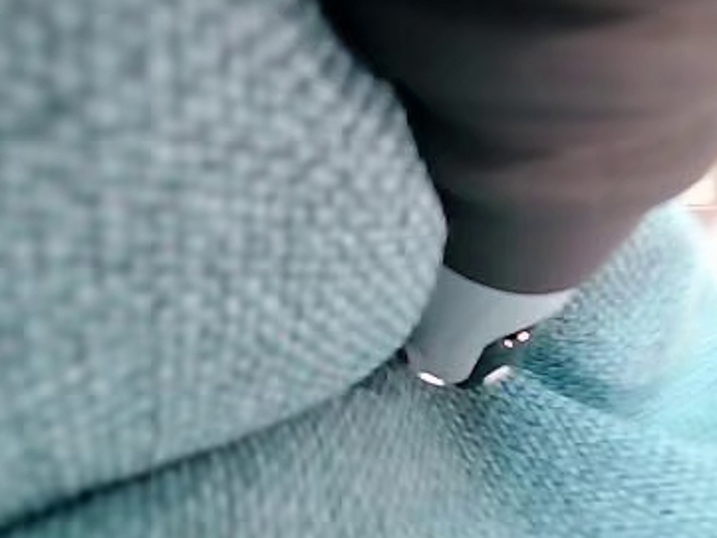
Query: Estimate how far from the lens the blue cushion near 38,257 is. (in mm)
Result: Roughly 45 millimeters.
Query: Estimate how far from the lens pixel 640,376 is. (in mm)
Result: Roughly 101 millimeters.
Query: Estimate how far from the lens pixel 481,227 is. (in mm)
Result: Roughly 73 millimeters.
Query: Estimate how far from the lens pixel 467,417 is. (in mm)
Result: Roughly 92 millimeters.
